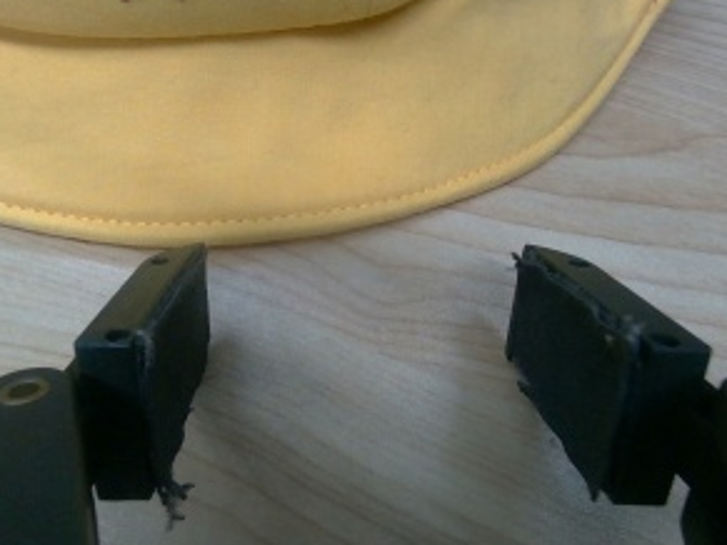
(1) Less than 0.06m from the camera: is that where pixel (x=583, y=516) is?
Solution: no
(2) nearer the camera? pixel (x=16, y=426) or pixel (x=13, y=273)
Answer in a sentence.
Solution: Comparing pixel (x=16, y=426) and pixel (x=13, y=273), the smaller distance from the camera belongs to pixel (x=16, y=426).
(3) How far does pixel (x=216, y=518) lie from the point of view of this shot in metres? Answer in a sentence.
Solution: The range from the camera to pixel (x=216, y=518) is 0.092m.
